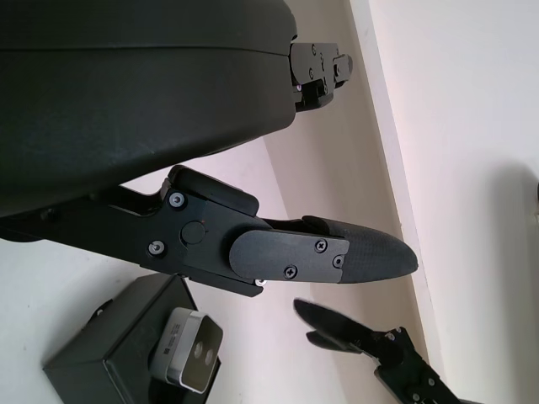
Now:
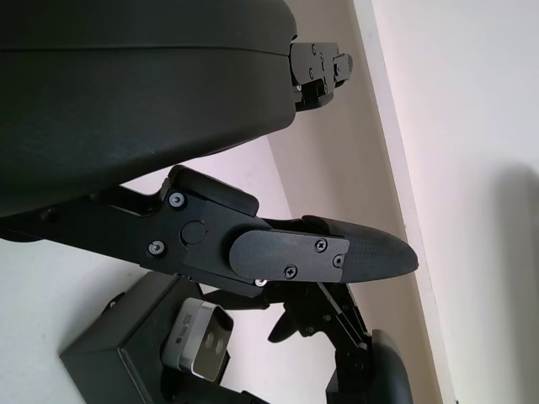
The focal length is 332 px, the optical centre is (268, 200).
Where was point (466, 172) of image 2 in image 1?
[462, 172]
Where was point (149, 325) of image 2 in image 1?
[136, 335]
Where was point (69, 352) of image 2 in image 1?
[53, 364]
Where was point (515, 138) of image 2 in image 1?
[512, 138]
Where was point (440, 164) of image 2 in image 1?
[437, 164]
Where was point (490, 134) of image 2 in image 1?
[487, 134]
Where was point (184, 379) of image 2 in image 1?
[174, 389]
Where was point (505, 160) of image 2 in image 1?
[502, 160]
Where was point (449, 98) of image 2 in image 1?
[445, 98]
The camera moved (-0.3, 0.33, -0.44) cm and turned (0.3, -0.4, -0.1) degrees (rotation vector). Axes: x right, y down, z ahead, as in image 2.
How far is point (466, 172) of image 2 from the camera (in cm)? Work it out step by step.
In image 1: (462, 172)
Lens distortion: small
With the camera's turn undone = (462, 172) rotated by (-0.3, 0.4, 0.1) degrees = (465, 174)
Disparity in y = 174 - 172 = 2 px, too small to triangulate
Depth by eye ≈ 43.2 cm
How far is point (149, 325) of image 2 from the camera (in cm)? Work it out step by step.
In image 1: (136, 335)
Lens distortion: small
With the camera's turn undone = (136, 335) rotated by (-0.3, 0.4, 0.1) degrees = (138, 336)
Disparity in x = 138 - 149 = -11 px
Pixels from centre = 138 - 268 = -130 px
Depth = (focal length × move right - pixels from centre × move ahead) / disparity = (332 × (-0.3) - (-130) × (-0.44)) / (-11) = (-99.6 - 57.2) / (-11) = -156.8 / (-11) = 14.3 cm
